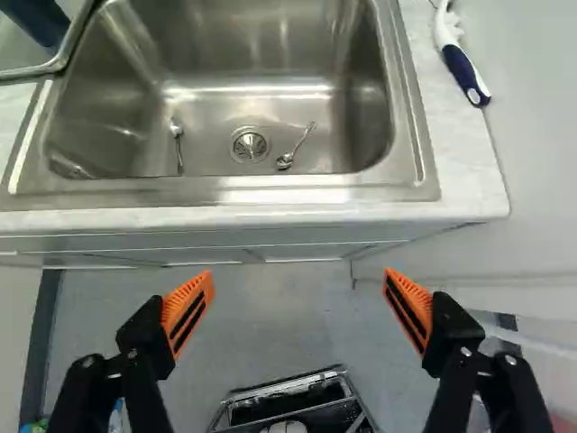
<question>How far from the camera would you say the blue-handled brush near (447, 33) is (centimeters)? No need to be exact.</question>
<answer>34</answer>
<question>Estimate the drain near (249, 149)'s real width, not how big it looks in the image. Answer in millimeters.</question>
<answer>97</answer>
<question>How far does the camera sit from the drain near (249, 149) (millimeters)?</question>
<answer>554</answer>
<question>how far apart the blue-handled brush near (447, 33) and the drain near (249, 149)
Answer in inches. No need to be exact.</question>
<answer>17</answer>
